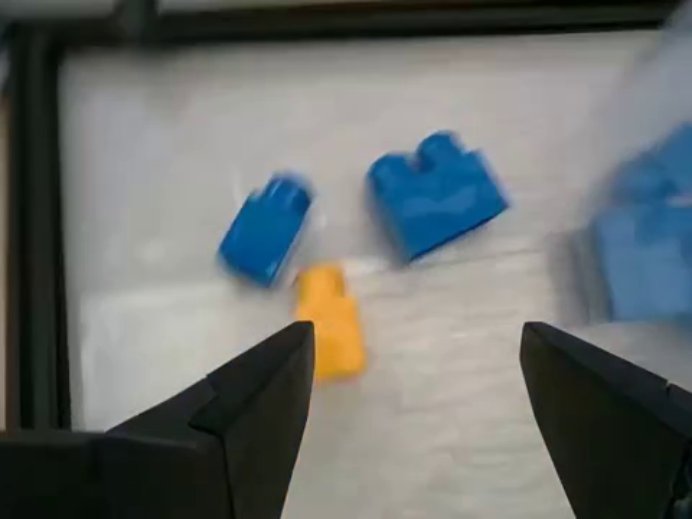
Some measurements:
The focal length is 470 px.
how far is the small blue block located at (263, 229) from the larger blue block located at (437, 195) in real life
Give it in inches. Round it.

Around 4 inches, point to point.

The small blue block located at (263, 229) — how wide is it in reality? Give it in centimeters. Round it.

Probably around 3 centimeters.

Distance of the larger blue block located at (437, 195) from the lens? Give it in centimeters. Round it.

Roughly 26 centimeters.

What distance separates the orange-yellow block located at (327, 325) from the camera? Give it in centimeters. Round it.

The camera is 24 centimeters from the orange-yellow block located at (327, 325).

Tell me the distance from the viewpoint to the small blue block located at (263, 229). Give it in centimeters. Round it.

About 24 centimeters.

